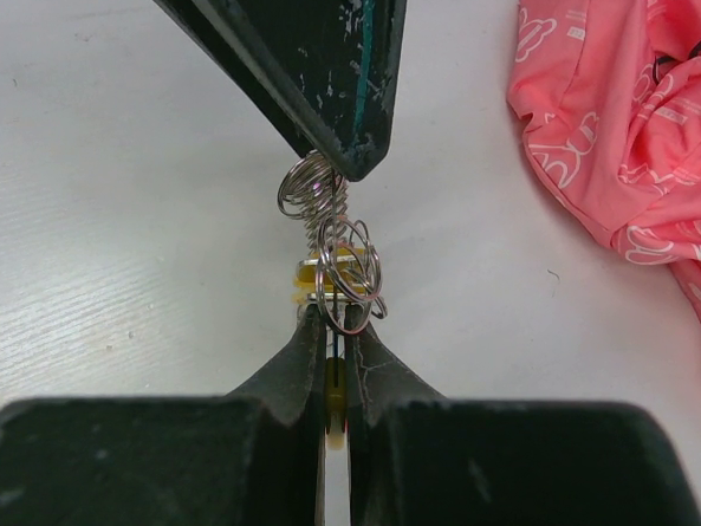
Operator: How much farther than the spot at (160, 448) is the spot at (378, 318) from the camera in centimeters?
Robot: 21.3 cm
Operator: How much farther than the spot at (13, 116) is the spot at (432, 15) from the camera in centimeters?
Robot: 10.8 cm
Operator: distance camera the spot at (458, 38)
In centimeters, please.
Robot: 33.4 cm
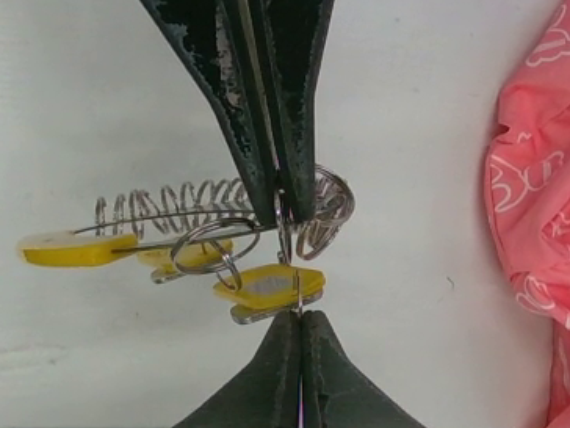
Operator: How much farther than the spot at (183, 154) is the spot at (523, 19) from the camera in centimeters?
Robot: 9.5 cm
Operator: How much farther than the spot at (257, 206) is the spot at (533, 325) from the camera in centimeters?
Robot: 28.3 cm
Operator: distance camera the spot at (69, 223)
In centimeters, please.
Robot: 29.7 cm
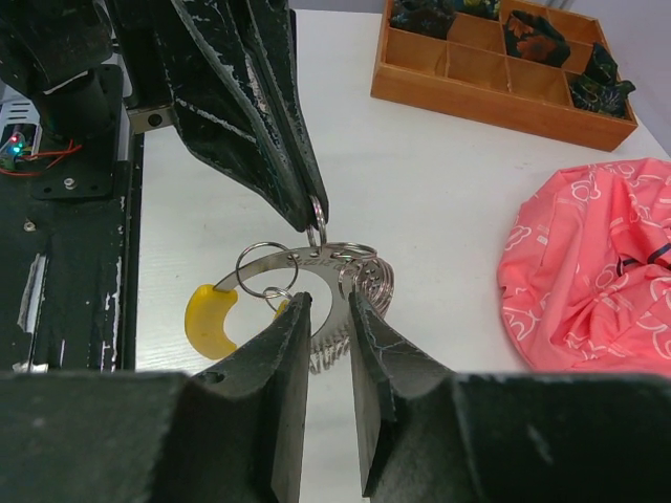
Operator: How much farther than the spot at (600, 357) is the spot at (598, 225) from the camera in centimeters?
Robot: 6.2 cm
Operator: distance camera the spot at (311, 27)
In centimeters, please.
Robot: 59.8 cm
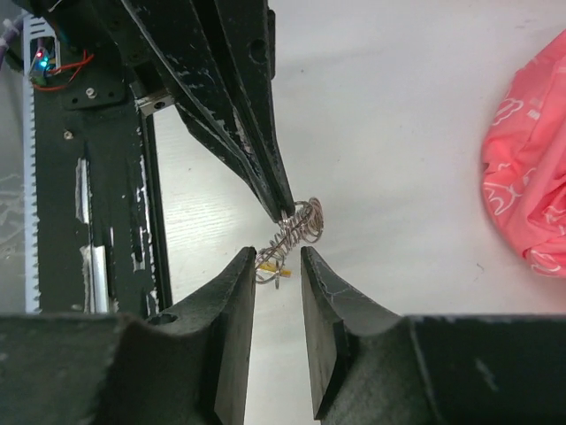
Operator: How much farther than the spot at (217, 126) is the spot at (156, 300) from the camera in centimeters?
Robot: 18.9 cm
Operator: distance camera the spot at (11, 152)
In centimeters, please.
Robot: 37.0 cm
